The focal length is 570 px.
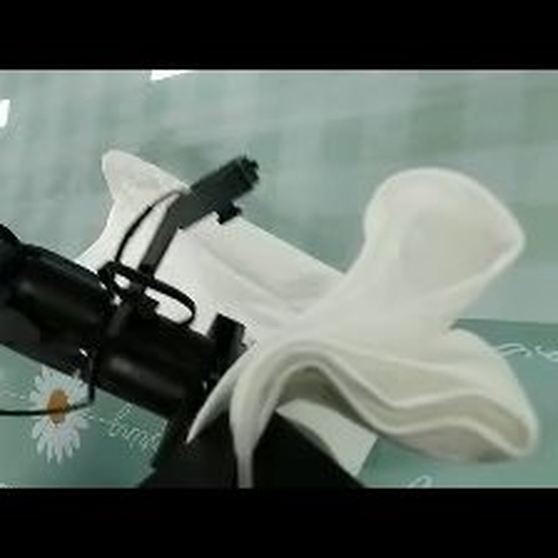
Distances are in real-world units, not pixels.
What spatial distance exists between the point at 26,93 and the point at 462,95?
1.981 ft

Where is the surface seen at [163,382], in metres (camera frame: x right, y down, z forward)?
(-0.050, 0.046, 0.359)

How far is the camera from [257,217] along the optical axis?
1.698 feet

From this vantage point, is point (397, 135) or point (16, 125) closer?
point (397, 135)

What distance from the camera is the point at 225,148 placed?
0.551m

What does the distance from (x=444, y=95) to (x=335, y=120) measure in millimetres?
91

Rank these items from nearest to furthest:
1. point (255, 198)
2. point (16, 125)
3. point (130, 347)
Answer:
1. point (130, 347)
2. point (255, 198)
3. point (16, 125)

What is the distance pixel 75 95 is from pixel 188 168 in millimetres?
238

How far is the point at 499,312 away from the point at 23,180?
2.055ft

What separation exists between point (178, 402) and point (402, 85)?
298 millimetres

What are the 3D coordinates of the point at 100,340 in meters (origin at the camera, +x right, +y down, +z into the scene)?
(-0.089, 0.019, 0.360)

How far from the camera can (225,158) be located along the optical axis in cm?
55.0

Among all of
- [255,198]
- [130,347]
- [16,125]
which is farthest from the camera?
[16,125]

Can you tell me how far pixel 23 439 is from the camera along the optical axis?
2.222ft

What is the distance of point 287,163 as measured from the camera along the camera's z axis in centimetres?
50.5

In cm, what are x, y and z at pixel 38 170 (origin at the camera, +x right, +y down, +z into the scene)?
(-26.5, -18.2, 74.5)

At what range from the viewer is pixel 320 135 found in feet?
1.598

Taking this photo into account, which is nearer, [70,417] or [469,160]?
[469,160]

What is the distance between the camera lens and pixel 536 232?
0.378m

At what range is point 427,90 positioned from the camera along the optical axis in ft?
1.421

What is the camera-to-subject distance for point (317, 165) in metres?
0.486

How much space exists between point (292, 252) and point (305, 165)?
0.253 ft
